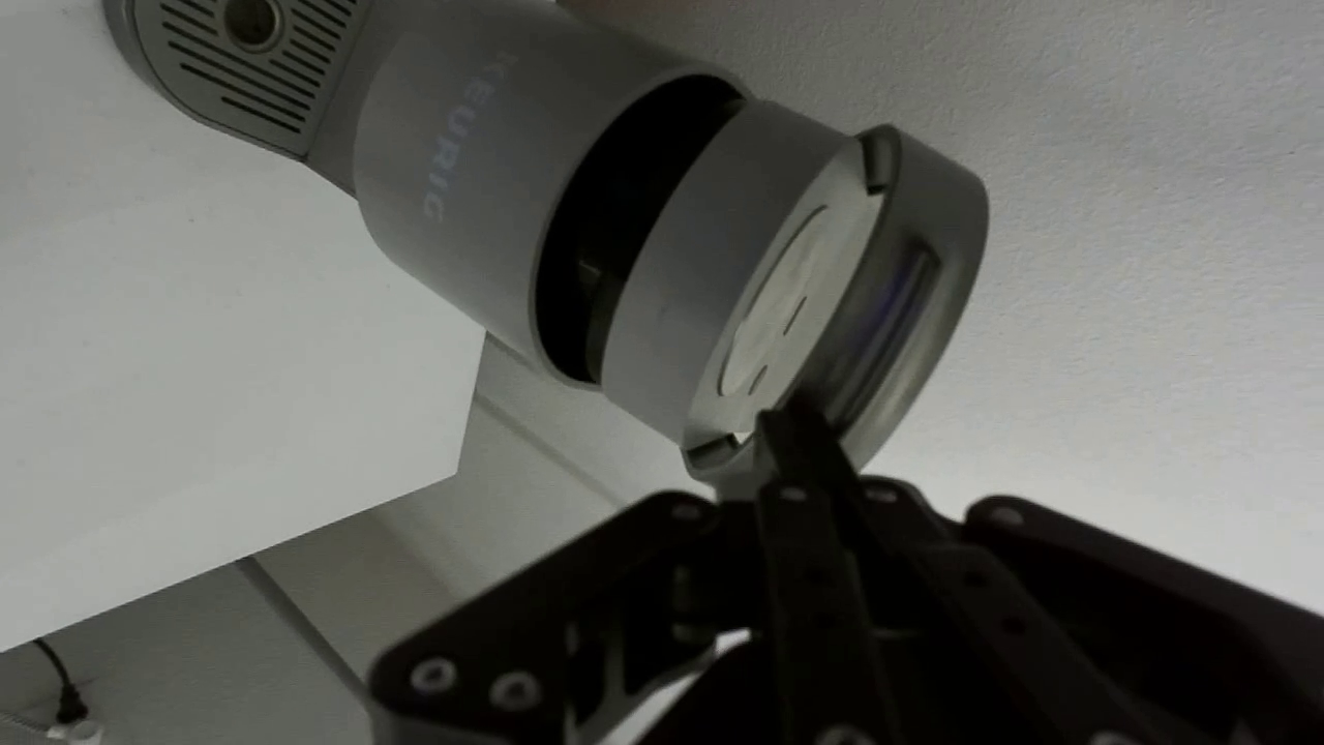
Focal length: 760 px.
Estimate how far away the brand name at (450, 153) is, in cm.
22.1
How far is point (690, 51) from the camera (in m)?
0.689
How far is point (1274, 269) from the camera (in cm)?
49.0
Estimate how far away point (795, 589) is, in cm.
9.5
